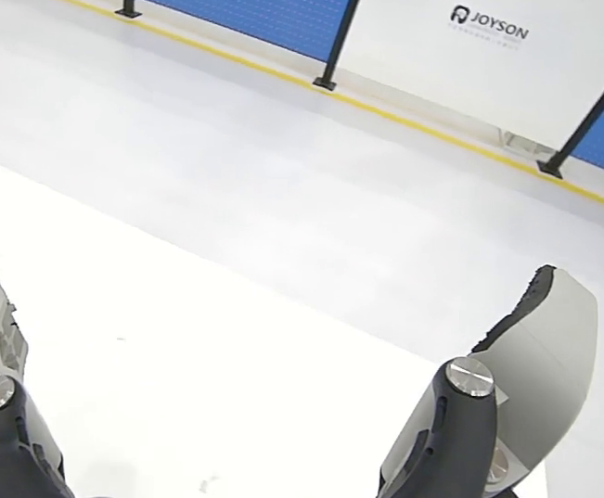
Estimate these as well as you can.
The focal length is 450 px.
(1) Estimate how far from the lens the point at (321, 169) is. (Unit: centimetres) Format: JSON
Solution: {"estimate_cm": 201.1}
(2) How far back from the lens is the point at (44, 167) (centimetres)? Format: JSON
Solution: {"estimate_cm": 154.4}
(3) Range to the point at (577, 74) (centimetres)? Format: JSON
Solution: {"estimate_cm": 247.2}
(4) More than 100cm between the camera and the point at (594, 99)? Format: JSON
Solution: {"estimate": true}
